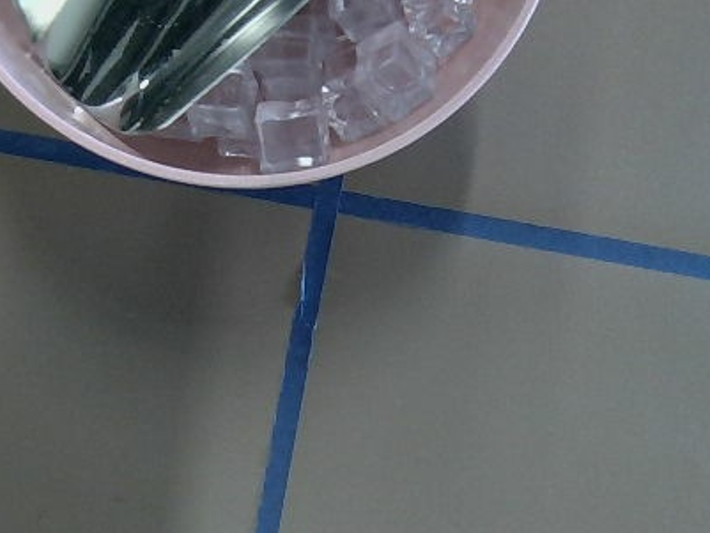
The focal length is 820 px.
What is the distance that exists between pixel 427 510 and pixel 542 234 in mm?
126

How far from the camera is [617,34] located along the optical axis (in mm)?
365

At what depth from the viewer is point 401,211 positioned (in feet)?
1.15

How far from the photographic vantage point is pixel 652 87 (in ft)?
1.20

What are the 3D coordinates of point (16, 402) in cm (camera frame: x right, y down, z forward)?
(-14.1, 5.7, 32.9)

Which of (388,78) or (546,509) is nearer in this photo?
(388,78)

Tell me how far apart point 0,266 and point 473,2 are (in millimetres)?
215

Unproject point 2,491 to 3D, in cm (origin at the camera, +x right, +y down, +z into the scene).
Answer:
(-14.6, 9.3, 32.5)

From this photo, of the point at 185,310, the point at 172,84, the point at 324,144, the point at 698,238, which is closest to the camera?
the point at 172,84

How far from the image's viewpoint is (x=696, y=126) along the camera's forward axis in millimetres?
366

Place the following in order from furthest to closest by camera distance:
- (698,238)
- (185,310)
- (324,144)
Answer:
1. (698,238)
2. (185,310)
3. (324,144)

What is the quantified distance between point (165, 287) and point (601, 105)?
200 mm

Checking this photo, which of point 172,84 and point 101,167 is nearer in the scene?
point 172,84

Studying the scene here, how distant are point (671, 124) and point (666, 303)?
0.250ft

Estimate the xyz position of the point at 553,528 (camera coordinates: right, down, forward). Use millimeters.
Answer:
(83, 110, 346)

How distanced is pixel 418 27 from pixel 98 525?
0.23m

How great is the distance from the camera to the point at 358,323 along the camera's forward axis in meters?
0.34

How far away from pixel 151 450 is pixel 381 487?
9.7 cm

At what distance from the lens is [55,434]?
1.080ft

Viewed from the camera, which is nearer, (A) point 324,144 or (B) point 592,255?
(A) point 324,144

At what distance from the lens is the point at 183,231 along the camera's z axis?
0.34 m

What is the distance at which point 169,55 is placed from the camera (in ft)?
0.92

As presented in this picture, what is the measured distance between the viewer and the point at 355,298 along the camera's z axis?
345 millimetres
